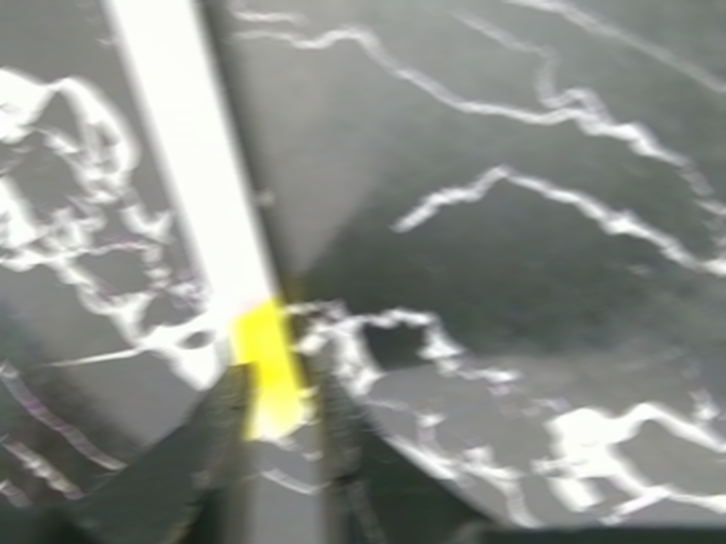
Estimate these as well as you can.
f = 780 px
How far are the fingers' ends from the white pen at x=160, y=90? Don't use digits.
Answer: Six centimetres.
